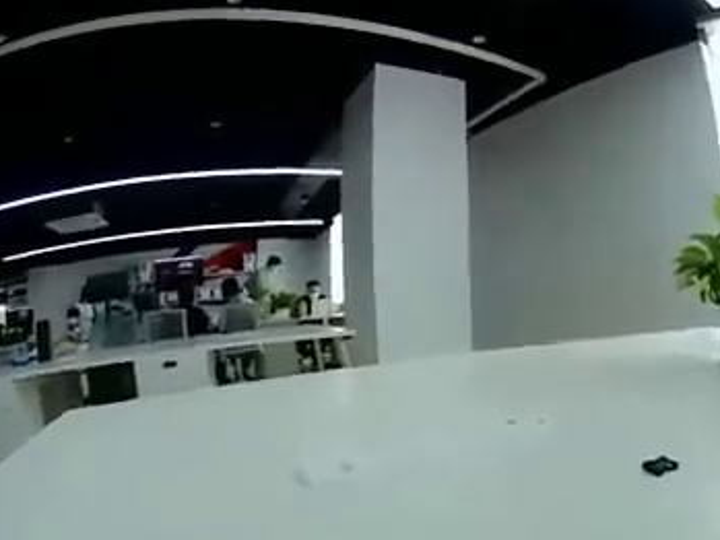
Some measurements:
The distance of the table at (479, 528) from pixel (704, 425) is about 32 cm.
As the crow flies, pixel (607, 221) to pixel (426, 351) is 145 cm.
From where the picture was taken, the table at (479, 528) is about 24 cm away.
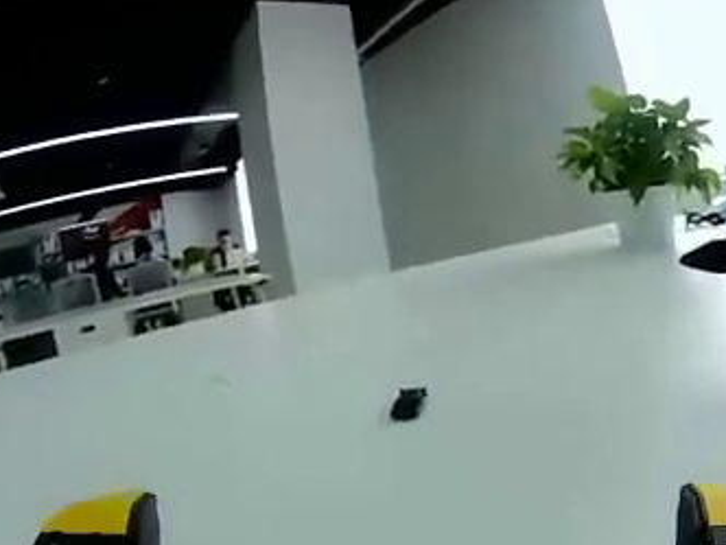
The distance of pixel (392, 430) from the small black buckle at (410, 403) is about 3 cm.
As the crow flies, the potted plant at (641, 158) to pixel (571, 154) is 20 cm.
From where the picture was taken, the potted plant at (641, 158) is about 80 cm away.
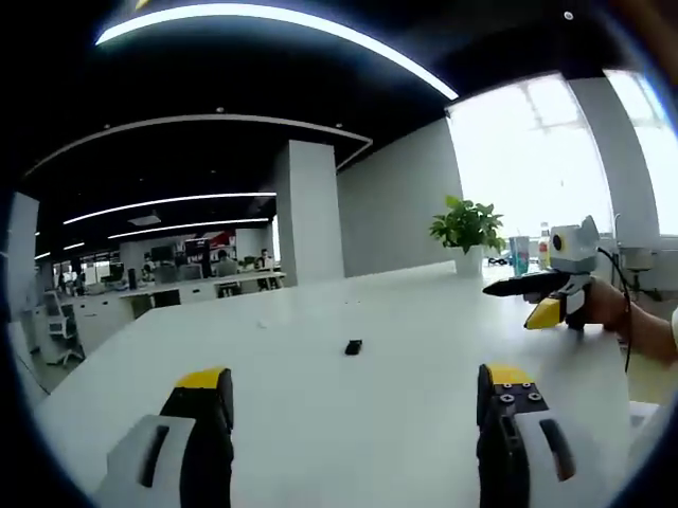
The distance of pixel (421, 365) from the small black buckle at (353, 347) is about 11 cm.
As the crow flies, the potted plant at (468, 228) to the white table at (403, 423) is 90 cm.
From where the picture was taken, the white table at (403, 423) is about 15 cm away.
